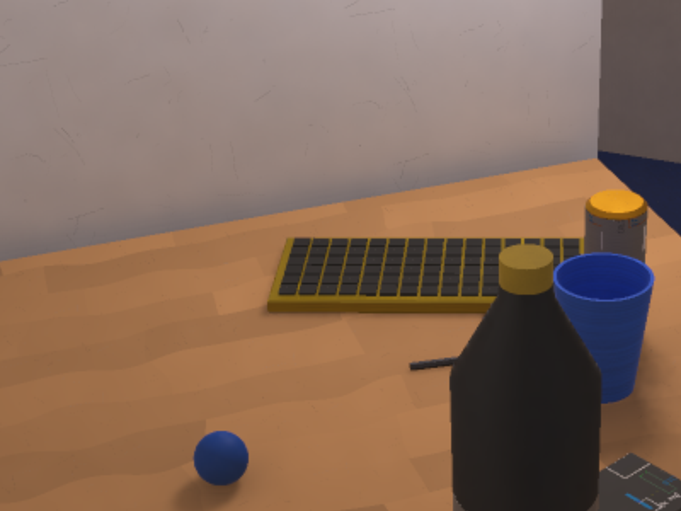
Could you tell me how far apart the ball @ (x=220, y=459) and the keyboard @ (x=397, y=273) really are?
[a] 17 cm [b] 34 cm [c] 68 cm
[b]

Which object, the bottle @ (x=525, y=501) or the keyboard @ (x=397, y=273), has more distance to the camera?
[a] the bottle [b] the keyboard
[b]

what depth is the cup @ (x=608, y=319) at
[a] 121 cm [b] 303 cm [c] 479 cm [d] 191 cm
[a]

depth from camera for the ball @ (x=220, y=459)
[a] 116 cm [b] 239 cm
[a]

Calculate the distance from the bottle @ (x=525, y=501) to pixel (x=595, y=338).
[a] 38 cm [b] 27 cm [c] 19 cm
[a]

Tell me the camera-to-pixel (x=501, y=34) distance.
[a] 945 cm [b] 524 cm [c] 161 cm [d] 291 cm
[c]

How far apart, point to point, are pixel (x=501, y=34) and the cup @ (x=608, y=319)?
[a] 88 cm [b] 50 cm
[b]

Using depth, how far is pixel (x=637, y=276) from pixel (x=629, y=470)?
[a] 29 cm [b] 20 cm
[b]

